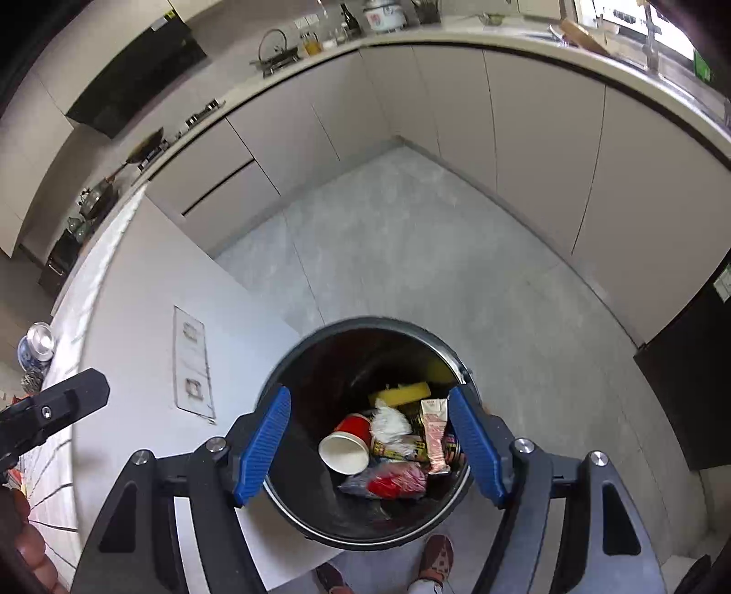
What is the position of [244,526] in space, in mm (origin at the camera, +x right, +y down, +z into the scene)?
(-166, 282, 269)

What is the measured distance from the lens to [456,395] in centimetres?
10.5

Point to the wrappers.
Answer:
(414, 450)

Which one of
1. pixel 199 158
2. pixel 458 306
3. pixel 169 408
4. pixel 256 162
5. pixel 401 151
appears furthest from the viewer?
pixel 401 151

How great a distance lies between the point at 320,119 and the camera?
4.352 ft

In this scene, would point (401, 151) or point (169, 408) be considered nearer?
point (169, 408)

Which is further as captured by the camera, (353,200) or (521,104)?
(353,200)

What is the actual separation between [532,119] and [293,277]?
1248 millimetres

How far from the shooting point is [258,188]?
151.0 cm

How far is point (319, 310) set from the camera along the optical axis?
121.5cm

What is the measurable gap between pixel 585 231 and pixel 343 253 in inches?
41.59

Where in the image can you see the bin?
[293,517]

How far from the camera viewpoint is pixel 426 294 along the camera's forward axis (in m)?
1.082

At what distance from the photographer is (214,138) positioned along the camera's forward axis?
3.694 ft

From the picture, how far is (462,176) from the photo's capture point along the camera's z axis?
1.272 m

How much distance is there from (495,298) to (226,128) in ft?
5.127

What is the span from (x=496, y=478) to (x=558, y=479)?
21 millimetres

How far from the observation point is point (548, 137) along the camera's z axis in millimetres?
589

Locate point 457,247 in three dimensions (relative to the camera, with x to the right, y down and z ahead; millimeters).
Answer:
(381, -289, 1135)
